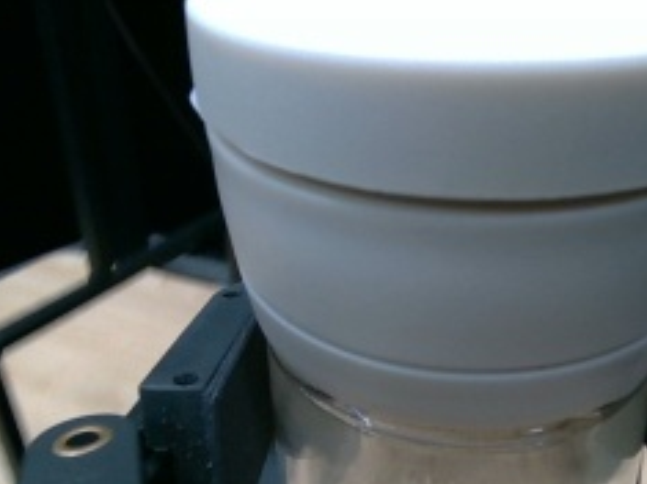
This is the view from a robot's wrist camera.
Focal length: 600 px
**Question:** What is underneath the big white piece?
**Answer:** A clear container

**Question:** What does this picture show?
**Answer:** A close-up of a clear container with a large white top, next to a black gripper part, with a light wood surface and dark bars behind.

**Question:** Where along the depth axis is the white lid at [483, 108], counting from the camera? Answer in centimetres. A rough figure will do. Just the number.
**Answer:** 5

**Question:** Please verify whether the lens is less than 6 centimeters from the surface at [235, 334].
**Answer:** nope

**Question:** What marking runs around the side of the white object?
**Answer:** Horizontal grooves or seam lines

